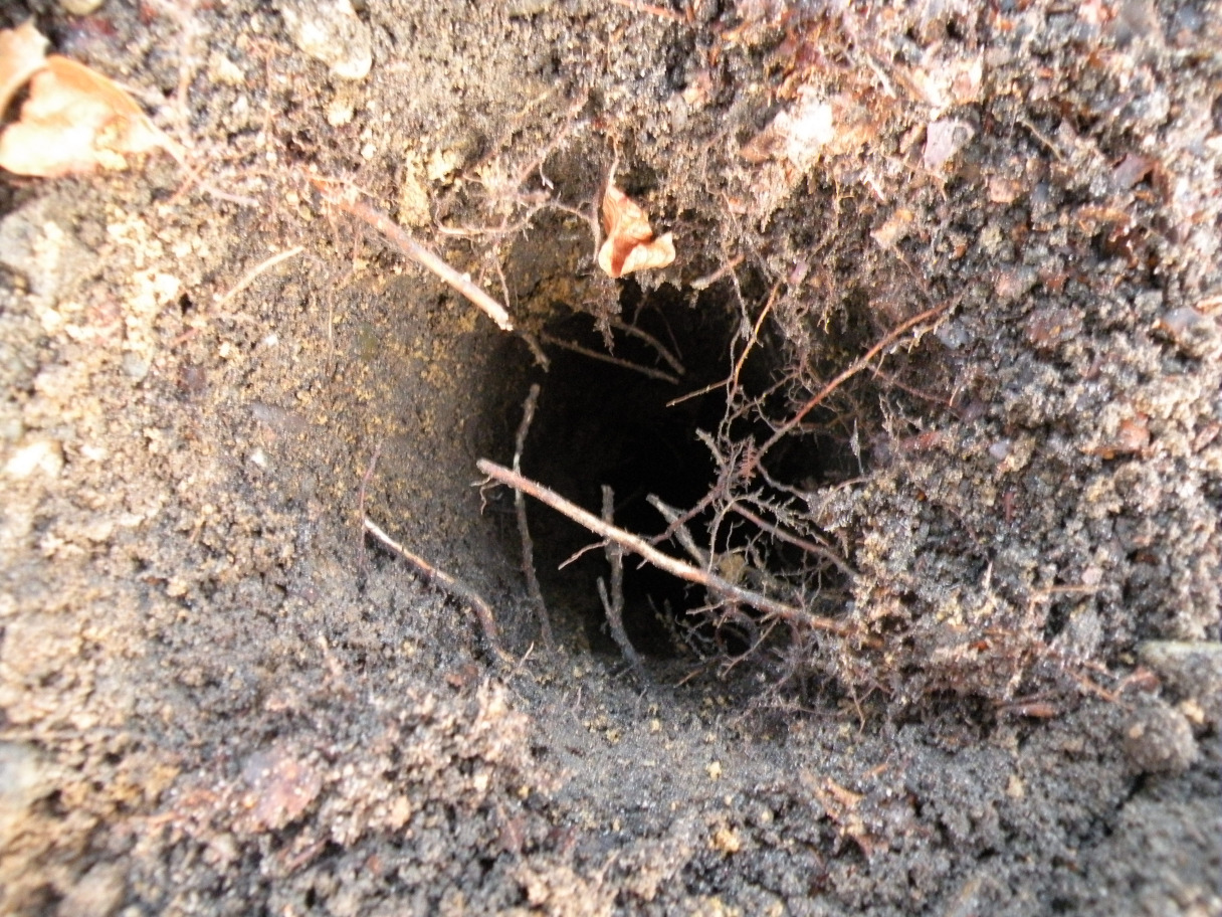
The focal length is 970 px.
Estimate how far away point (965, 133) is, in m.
0.267
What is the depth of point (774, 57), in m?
0.266
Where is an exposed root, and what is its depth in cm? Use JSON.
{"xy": [667, 561], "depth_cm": 28.9}
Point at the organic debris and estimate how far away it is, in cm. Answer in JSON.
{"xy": [629, 237], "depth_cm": 30.3}
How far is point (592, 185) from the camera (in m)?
0.299
